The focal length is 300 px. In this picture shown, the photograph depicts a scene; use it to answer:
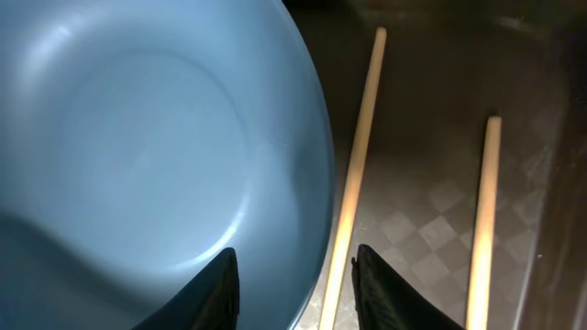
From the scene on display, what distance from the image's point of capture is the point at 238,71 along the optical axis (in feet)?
0.45

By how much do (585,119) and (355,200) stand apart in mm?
96

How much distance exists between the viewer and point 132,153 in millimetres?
162

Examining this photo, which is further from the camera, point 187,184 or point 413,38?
point 187,184

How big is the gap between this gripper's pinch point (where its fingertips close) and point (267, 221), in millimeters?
47

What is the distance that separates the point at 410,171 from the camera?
0.433 feet

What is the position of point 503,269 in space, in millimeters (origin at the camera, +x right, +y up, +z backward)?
(92, -46, -127)

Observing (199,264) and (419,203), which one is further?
(199,264)

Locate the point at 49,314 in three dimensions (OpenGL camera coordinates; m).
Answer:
(-0.114, -0.072, -0.140)

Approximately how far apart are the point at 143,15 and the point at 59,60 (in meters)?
0.06

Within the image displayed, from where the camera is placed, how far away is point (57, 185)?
16.7cm

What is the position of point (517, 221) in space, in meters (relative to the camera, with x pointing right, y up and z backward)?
(0.096, -0.025, -0.125)

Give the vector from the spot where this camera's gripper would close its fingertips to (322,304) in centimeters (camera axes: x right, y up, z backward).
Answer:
(1.6, -3.4, -5.0)

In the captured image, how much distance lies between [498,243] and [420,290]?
39 mm

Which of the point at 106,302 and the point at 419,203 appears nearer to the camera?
the point at 419,203

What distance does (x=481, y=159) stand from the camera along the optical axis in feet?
0.41

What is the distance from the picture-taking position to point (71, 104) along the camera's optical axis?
0.17 meters

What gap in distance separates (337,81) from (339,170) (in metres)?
0.04

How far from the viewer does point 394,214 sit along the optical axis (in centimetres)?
13.5

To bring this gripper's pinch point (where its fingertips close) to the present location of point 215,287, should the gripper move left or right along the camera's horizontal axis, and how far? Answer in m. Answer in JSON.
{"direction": "left", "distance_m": 0.017}

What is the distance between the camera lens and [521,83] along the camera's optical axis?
0.396 ft

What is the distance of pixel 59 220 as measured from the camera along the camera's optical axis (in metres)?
0.17

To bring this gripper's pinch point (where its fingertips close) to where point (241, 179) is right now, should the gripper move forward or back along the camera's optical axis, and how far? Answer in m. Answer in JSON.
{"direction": "forward", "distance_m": 0.054}

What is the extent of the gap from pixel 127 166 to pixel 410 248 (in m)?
0.15

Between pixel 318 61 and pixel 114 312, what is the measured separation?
0.17m
